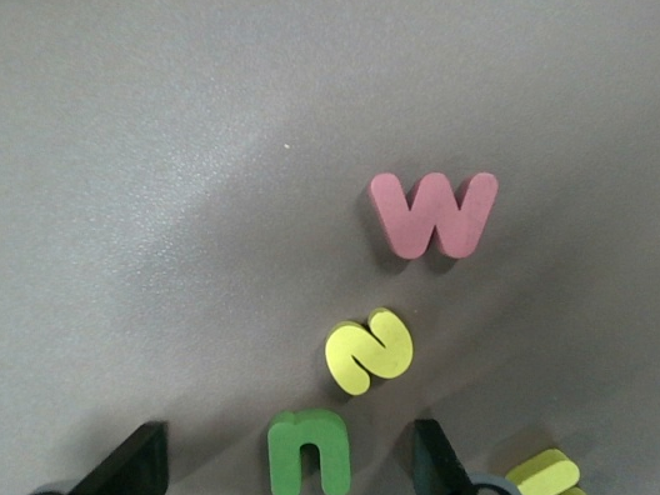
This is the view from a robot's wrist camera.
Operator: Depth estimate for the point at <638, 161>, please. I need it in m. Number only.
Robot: 0.146
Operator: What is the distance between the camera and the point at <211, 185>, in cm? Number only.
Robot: 13.9
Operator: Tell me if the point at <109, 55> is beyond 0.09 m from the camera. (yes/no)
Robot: yes
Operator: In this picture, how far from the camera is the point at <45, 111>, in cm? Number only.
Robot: 13.5
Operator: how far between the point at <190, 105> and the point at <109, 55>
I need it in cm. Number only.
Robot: 2.7
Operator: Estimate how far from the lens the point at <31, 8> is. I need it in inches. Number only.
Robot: 5.2
